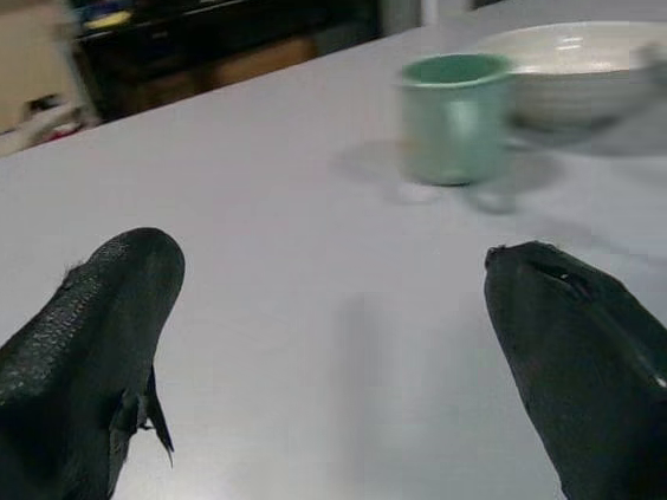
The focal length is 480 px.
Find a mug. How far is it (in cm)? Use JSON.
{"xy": [455, 95], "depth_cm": 31.5}
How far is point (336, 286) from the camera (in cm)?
28.6
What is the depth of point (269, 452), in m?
0.202
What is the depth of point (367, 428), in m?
0.205
